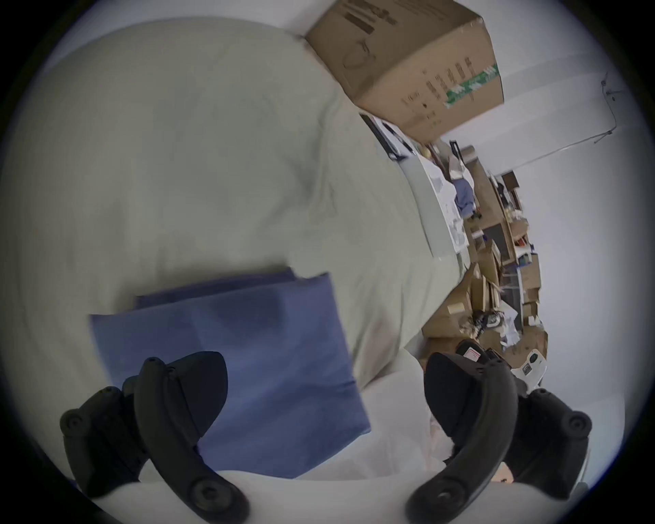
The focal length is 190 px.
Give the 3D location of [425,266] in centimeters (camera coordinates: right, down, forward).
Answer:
(22.8, 0.9, 41.4)

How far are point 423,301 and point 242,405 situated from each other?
37.3cm

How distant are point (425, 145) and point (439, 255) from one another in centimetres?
66.5

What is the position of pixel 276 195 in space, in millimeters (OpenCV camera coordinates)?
(-63, -81, 221)

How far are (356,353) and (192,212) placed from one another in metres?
0.255

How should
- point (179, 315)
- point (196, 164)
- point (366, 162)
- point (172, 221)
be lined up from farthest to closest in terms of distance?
1. point (366, 162)
2. point (196, 164)
3. point (172, 221)
4. point (179, 315)

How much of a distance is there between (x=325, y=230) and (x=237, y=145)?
0.536 feet

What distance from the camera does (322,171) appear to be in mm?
279

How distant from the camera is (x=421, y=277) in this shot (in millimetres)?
391

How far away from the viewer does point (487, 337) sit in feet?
3.780

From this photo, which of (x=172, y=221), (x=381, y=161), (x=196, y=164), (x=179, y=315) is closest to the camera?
(x=179, y=315)

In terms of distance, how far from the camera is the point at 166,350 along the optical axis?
0.111 meters

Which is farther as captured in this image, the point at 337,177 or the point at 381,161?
the point at 381,161

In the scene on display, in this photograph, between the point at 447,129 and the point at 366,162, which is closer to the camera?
the point at 366,162

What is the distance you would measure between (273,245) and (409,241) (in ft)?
0.973

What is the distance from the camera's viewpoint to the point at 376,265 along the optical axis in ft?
0.992

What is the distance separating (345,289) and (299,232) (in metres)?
0.094

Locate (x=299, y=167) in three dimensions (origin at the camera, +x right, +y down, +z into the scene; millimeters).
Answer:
(-40, -135, 253)

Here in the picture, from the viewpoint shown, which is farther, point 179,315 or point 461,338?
point 461,338

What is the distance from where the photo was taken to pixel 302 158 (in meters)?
0.260

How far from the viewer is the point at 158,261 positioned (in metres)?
0.131

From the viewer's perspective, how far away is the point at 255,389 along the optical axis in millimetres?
139

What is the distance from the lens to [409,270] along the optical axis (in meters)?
0.362
